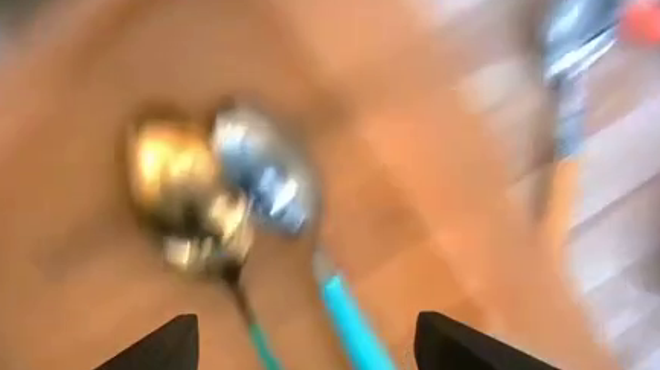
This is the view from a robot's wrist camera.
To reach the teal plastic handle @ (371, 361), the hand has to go right.
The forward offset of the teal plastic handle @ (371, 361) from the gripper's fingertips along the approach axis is 11.0 centimetres.
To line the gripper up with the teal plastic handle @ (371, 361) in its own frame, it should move 4.1 centimetres to the right and 7.9 centimetres down.
